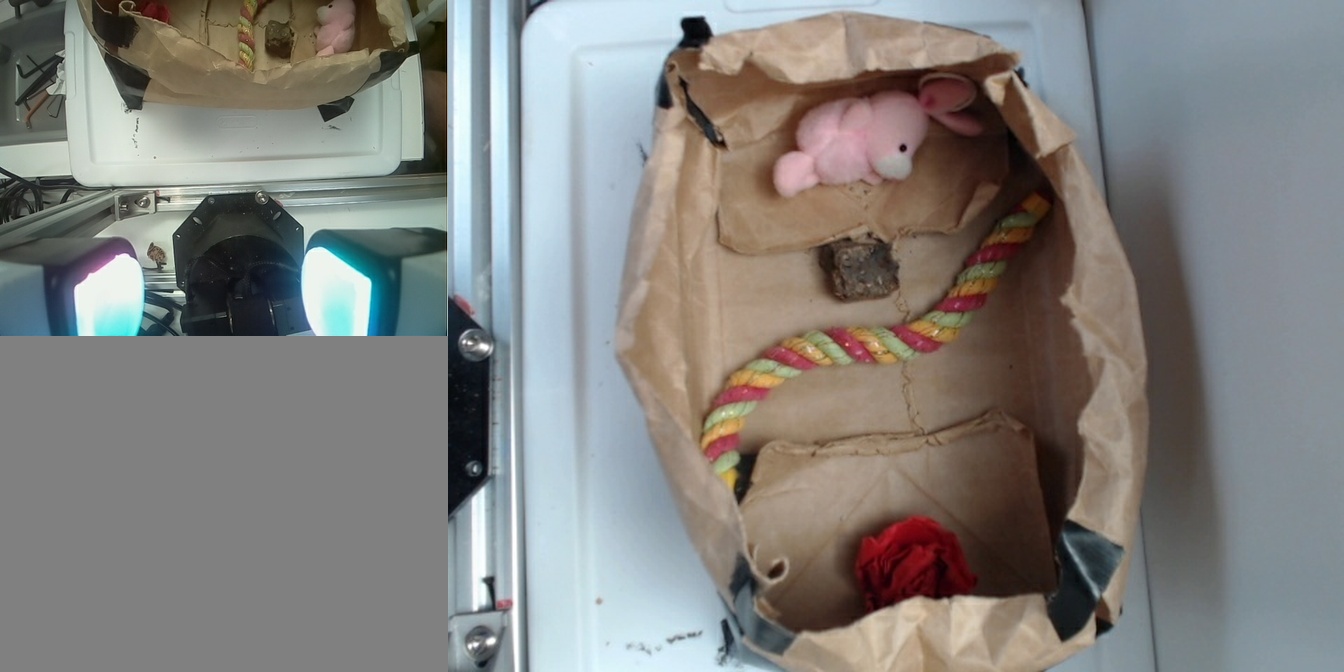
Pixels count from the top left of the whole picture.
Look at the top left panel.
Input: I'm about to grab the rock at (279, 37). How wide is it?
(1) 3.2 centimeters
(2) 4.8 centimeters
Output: 1
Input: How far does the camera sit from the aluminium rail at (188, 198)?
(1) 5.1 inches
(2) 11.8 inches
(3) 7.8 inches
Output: 2
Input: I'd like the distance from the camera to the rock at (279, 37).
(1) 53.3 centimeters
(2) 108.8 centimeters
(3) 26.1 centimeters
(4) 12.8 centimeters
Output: 3
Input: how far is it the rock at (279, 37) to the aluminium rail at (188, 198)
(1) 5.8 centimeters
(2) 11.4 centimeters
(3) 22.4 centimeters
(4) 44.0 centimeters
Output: 3
